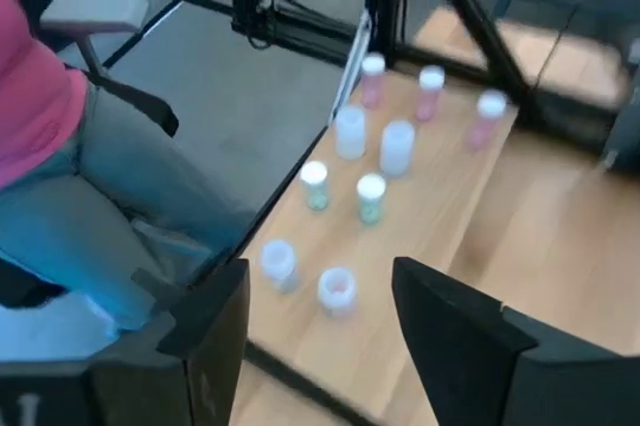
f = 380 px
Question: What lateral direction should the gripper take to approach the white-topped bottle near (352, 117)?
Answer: right

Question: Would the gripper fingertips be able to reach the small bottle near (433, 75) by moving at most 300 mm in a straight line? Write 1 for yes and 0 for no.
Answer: 0

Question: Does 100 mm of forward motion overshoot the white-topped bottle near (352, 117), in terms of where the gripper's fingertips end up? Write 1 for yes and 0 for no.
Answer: 0

